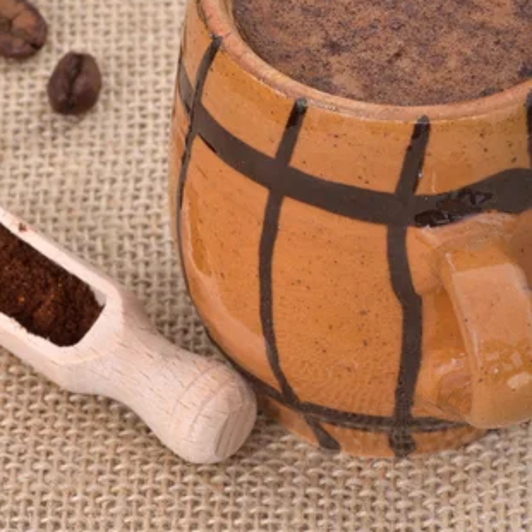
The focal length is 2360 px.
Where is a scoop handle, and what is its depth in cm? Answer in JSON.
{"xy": [181, 393], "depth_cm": 29.2}
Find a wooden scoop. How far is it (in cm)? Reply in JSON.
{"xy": [119, 359], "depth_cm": 29.6}
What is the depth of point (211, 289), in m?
0.283
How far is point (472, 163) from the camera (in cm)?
25.7
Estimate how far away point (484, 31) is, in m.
0.270
